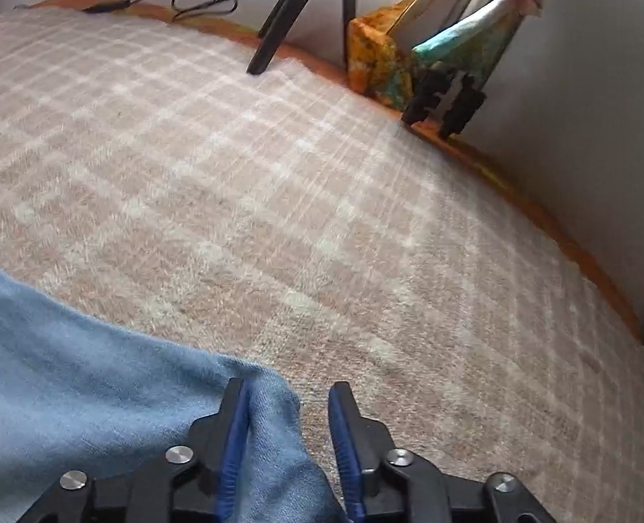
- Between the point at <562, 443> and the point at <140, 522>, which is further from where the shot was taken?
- the point at <562, 443>
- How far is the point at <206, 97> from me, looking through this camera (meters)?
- 0.252 m
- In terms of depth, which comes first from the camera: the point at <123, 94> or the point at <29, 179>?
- the point at <29, 179>
